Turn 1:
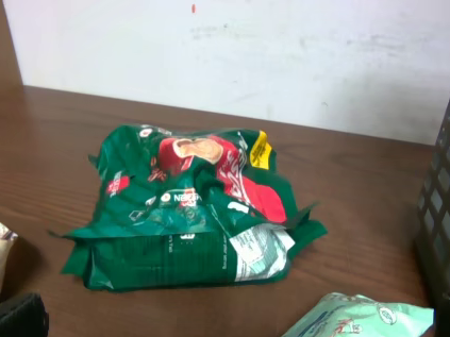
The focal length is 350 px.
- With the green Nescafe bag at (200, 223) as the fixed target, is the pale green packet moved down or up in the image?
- up
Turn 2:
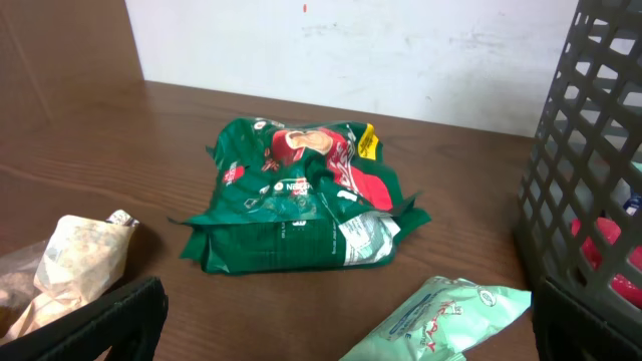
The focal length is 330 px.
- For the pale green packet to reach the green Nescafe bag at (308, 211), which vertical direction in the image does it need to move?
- up
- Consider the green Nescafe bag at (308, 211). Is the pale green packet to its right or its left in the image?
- right
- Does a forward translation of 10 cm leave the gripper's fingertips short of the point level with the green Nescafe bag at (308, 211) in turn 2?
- yes
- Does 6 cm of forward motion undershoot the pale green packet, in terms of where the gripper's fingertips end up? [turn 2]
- yes
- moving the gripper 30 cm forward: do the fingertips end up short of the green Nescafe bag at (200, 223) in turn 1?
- no
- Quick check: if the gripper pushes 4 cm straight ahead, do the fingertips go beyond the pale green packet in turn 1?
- no
